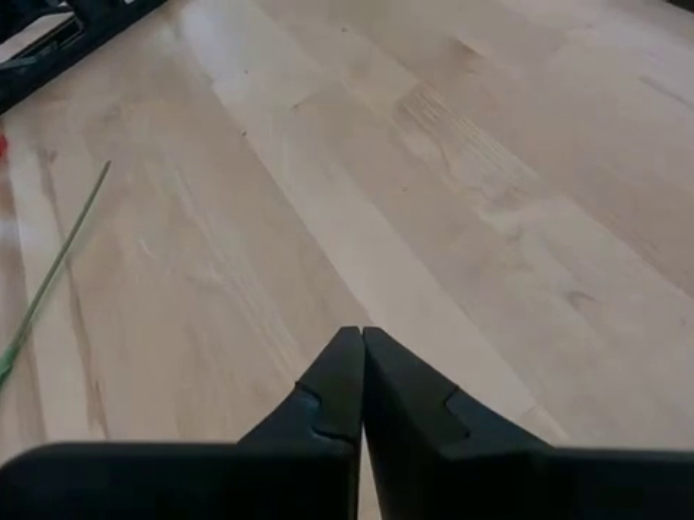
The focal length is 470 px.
Q1. Can you tell me whether the point at (x=438, y=327) or the point at (x=291, y=189) is closer to the camera?
A1. point at (x=438, y=327)

Q2. Which one is more in the foreground, the point at (x=232, y=286) or the point at (x=534, y=256)?
A2. point at (x=534, y=256)

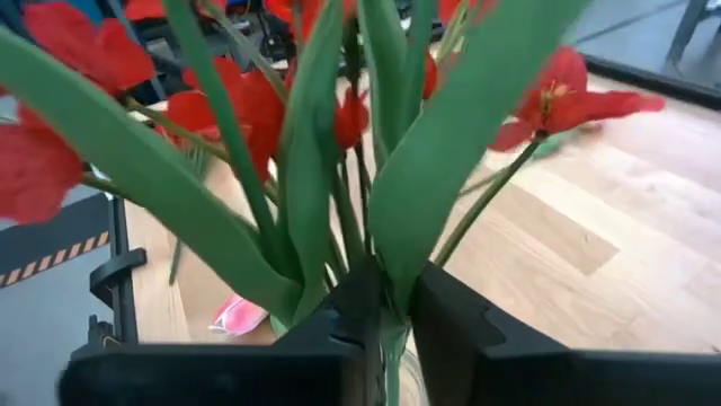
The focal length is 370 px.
Q3. Can you tell me whether the point at (x=114, y=262) or the point at (x=138, y=152) is closer to the camera?
A3. point at (x=138, y=152)

Q4. Which one is more in the foreground, the point at (x=483, y=370) or the point at (x=161, y=205)?
A4. point at (x=483, y=370)

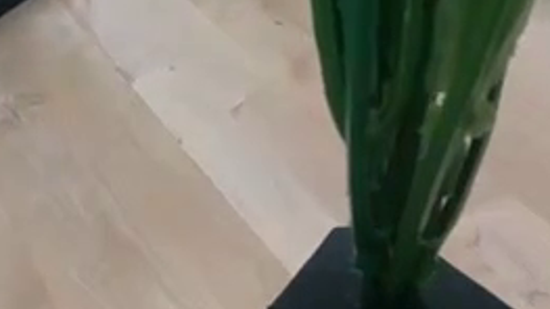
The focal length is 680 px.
Q5. Can you tell me whether the point at (x=40, y=303) or the point at (x=63, y=40) is closer to the camera?
A5. point at (x=40, y=303)

Q6. Which one is more in the foreground, the point at (x=157, y=305) or the point at (x=375, y=90)?
A6. point at (x=375, y=90)

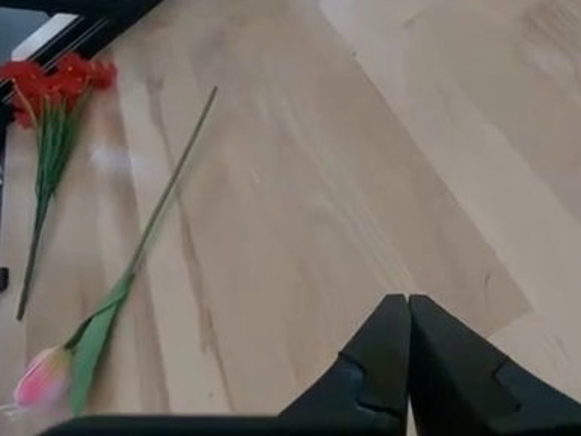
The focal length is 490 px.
Q7. Can you tell me whether the point at (x=420, y=74) or the point at (x=24, y=195) is closer to the camera?
A7. point at (x=420, y=74)

Q8. Which one is more in the foreground, the point at (x=205, y=154) or the point at (x=402, y=370)?
A8. point at (x=402, y=370)

